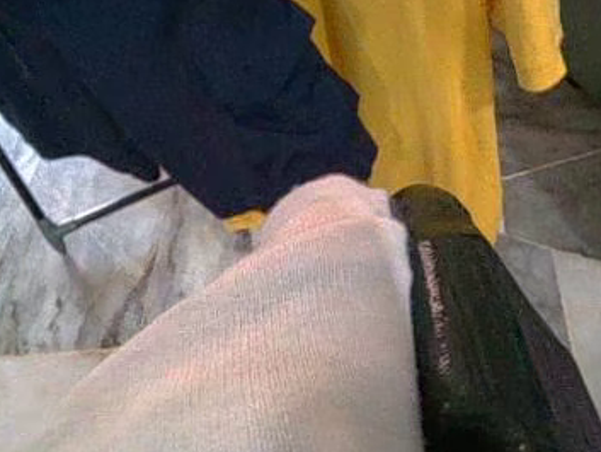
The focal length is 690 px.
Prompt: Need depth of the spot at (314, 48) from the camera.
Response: 0.495 m

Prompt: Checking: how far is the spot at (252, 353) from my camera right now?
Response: 0.062 m

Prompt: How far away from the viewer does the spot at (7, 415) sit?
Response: 1.003 m

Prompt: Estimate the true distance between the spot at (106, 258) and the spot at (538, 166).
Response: 0.691 m

